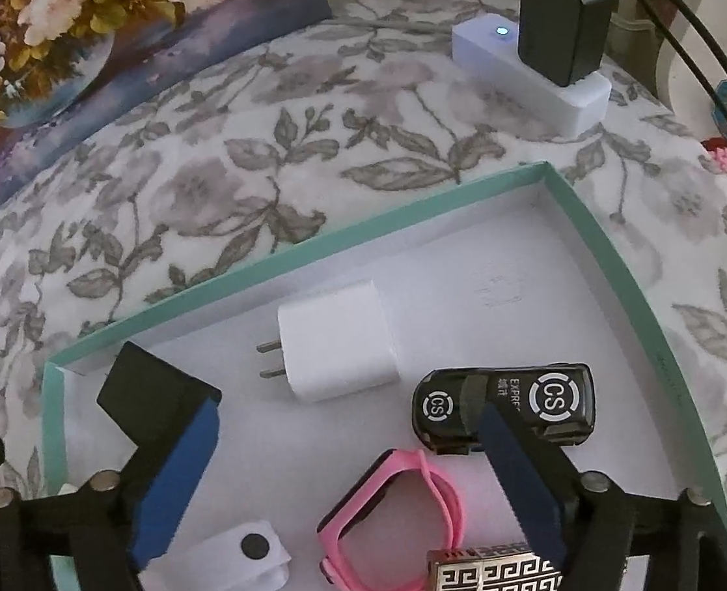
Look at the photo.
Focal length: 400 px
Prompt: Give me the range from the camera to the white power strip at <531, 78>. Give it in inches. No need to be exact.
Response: approximately 8 in

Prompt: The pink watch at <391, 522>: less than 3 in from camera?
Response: no

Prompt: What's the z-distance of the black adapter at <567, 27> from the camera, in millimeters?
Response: approximately 157 mm

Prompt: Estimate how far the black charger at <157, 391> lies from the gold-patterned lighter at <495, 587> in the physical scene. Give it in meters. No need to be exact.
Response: approximately 0.15 m

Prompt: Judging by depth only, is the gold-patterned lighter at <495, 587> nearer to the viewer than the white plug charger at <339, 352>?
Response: yes

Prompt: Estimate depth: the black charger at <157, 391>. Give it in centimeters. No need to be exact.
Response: approximately 15 cm

